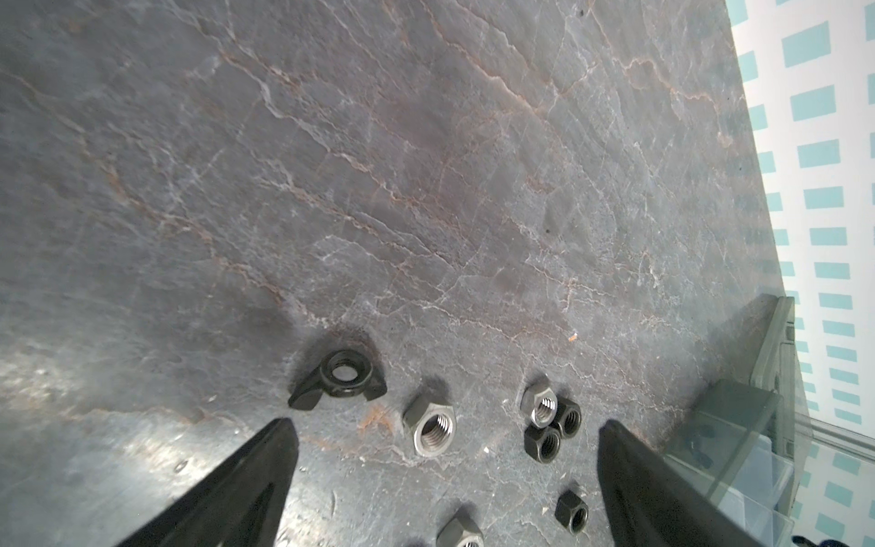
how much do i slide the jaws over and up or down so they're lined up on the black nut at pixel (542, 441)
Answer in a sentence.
It needs 0.061 m to the right and 0.085 m down.

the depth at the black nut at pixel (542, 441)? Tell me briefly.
Roughly 0.186 m.

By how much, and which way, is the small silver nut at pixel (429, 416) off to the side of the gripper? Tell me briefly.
Around 0.005 m to the left.

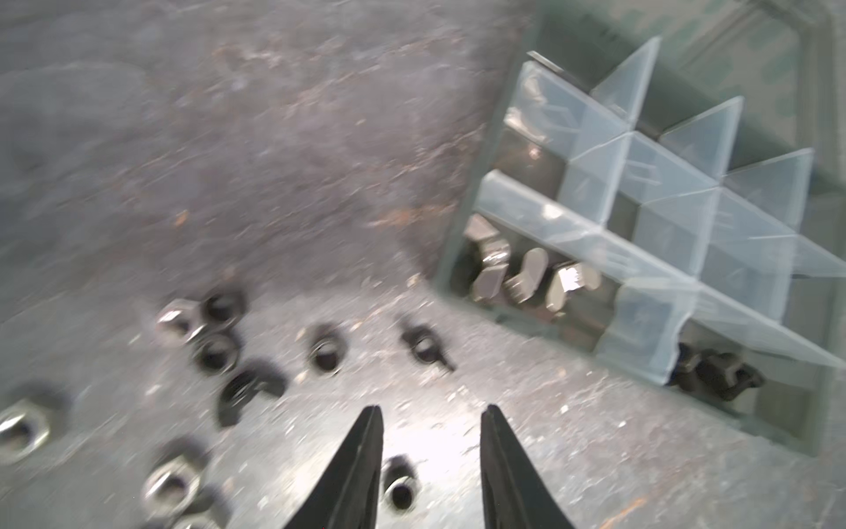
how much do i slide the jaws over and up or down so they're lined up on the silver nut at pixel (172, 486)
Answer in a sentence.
It needs 0.140 m to the left and 0.090 m down.

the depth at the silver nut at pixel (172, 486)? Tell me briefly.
Roughly 0.162 m.

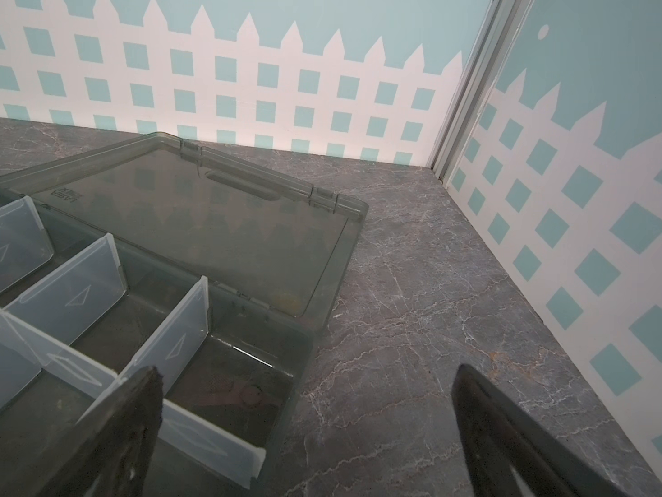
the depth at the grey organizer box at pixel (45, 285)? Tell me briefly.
Roughly 0.167 m.

